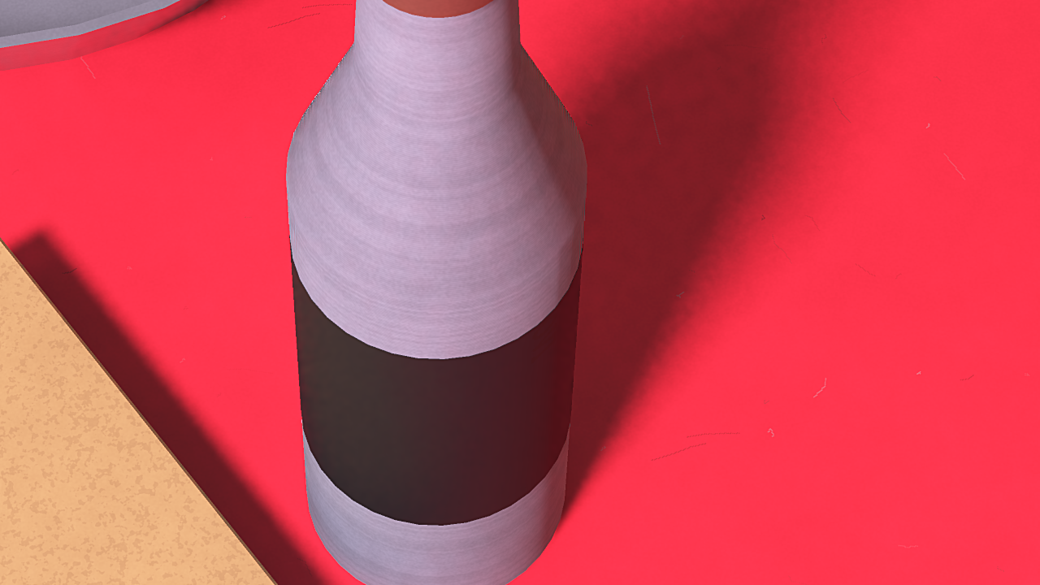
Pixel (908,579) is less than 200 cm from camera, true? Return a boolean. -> True
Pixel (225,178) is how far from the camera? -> Approx. 88.3 cm.
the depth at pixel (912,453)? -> Approx. 84.9 cm.
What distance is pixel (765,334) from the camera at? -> Approx. 86.5 cm.
